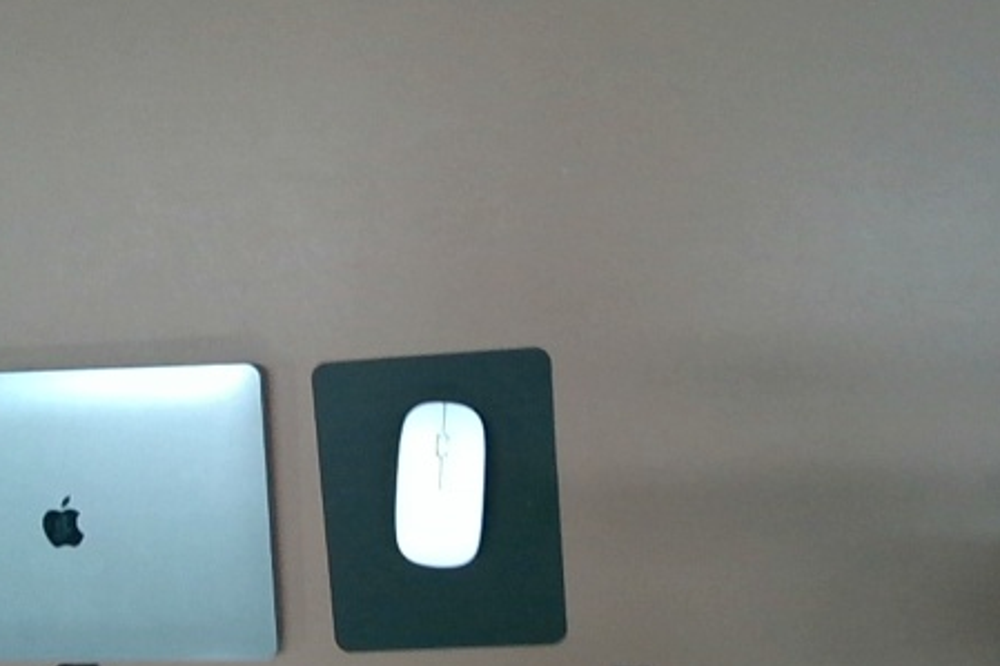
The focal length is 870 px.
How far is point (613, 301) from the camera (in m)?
0.581
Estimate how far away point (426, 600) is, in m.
0.611
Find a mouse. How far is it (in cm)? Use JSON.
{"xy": [442, 484], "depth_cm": 58.4}
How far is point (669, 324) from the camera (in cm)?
58.0
